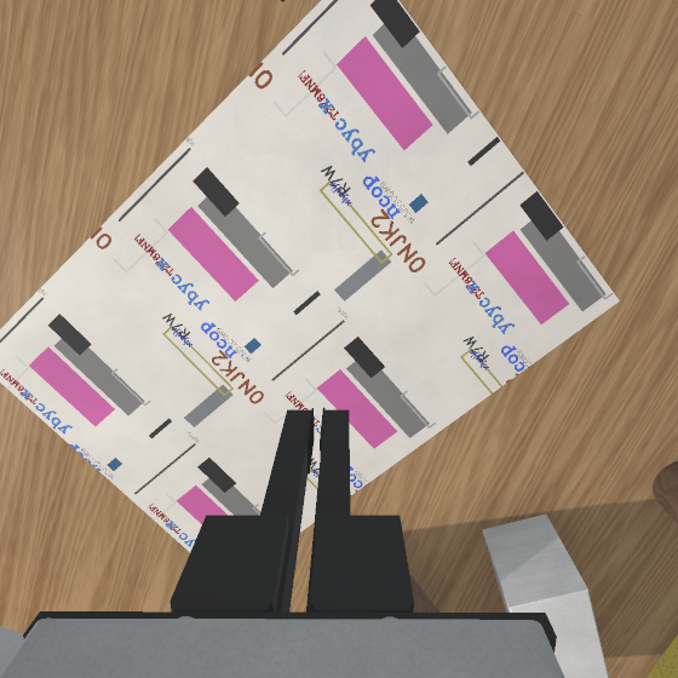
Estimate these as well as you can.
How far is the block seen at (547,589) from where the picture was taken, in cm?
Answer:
26.5 cm.
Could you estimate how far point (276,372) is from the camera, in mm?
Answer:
294 mm.
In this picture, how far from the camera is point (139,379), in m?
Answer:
0.298 m.
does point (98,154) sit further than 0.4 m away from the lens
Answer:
No.
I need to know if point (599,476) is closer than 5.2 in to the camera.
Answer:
No.
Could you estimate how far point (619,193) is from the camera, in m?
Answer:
0.259 m.
